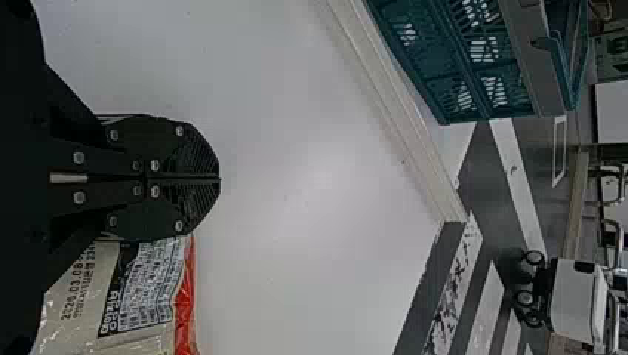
extra camera distance the surface at (345,337) compared to the surface at (64,27): 0.164 metres
depth of the surface at (545,142): 4.508 metres
lens-to-surface at (559,42) distance: 0.303 metres
the surface at (202,309)-the surface at (597,292) closer to camera: the surface at (202,309)
